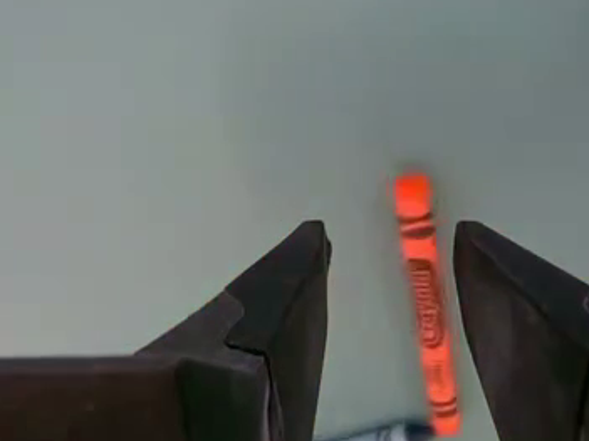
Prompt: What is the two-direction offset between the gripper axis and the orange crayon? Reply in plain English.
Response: Jog 8 millimetres right and 1 millimetre up.

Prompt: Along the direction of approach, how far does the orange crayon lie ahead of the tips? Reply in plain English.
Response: That'd be 31 millimetres.

